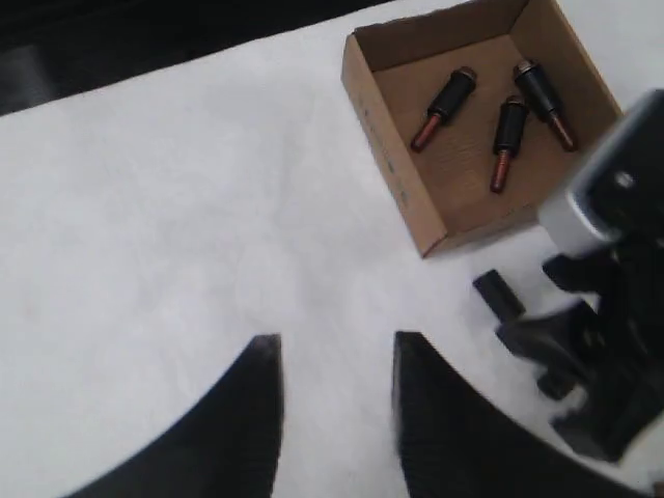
d(the cardboard box located at 387,156, pixel 339,263):
8 centimetres
d(pixel 21,67, pixel 378,265):
28 centimetres
d(pixel 489,331, pixel 545,245):
7 centimetres
d(pixel 344,435, pixel 476,23):
29 centimetres
closest between pixel 476,23 and pixel 344,435:
pixel 344,435
the cardboard box located at 387,156 observed depth:
34 centimetres
